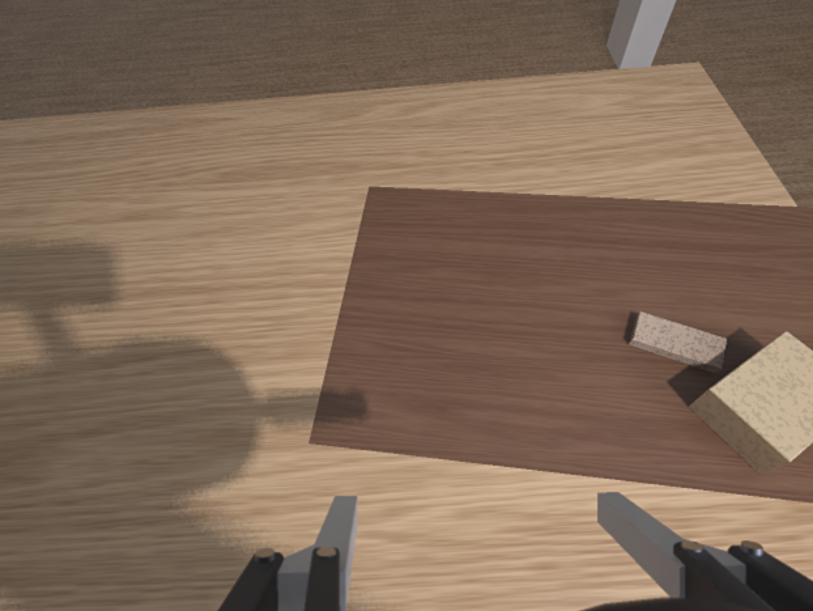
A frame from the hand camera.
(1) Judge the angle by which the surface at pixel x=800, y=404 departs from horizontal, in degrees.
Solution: 0
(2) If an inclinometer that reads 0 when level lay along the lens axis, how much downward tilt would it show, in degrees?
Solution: 56
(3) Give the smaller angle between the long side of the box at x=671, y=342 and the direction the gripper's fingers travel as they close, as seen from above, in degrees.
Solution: 26
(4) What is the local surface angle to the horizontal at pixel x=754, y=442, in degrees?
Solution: 90
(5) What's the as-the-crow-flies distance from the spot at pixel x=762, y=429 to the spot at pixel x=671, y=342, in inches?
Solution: 3.6
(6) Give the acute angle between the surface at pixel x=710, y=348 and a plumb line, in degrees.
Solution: 90
